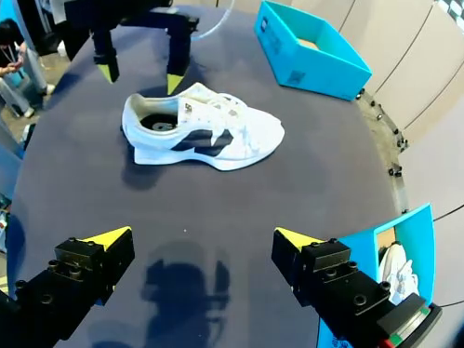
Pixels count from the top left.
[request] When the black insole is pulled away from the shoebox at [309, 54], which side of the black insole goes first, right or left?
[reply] Left.
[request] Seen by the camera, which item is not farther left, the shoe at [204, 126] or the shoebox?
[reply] The shoebox.
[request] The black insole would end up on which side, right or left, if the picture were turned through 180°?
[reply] Right.
